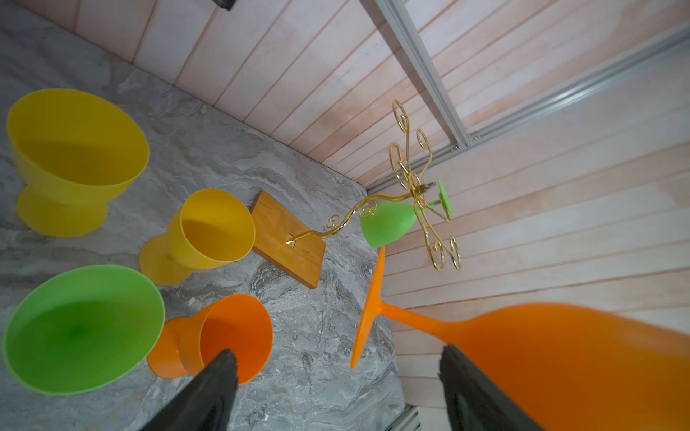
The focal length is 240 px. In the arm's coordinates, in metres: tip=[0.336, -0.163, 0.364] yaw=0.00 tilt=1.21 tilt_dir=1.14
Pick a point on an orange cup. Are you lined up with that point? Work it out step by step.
Orange cup: at (233, 325)
Spot straight below the gripper: (118, 376)
Error right in the image ≈ 0.080 m
Error up in the image ≈ 0.052 m
Image right, in the arm's axes = (cos(yaw), sin(yaw)) = (cos(0.00), sin(0.00)) = (1.000, 0.000)
Image up, in the arm's axes = (-sin(yaw), cos(yaw)) = (0.000, 1.000)
Move = error right · image right + error up · image up = 0.080 · (1.000, 0.000) + 0.052 · (0.000, 1.000) = (0.080, 0.052) m
Target = tip + move = (0.336, -0.163) + (0.080, 0.052) = (0.416, -0.111) m
Distance to move = √(0.080² + 0.052²) = 0.095 m
Lined up (within 0.02 m)? 0.095 ≥ 0.02, so no
